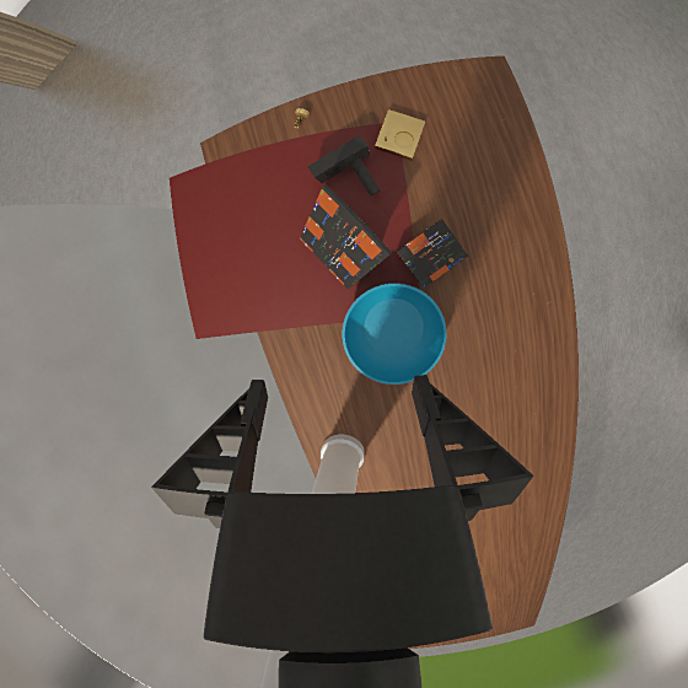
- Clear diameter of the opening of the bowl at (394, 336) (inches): 6.2 inches
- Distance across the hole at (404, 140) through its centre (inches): 1.3 inches
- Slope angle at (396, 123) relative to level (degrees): 0°
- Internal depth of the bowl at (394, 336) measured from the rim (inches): 2.1 inches
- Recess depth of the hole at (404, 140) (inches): 0.3 inches
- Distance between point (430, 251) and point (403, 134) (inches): 8.0 inches
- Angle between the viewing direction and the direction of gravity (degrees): 19°
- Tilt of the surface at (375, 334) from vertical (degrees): 90°
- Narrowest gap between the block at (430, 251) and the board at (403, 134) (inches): 4.4 inches
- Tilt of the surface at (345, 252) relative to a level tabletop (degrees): 56°
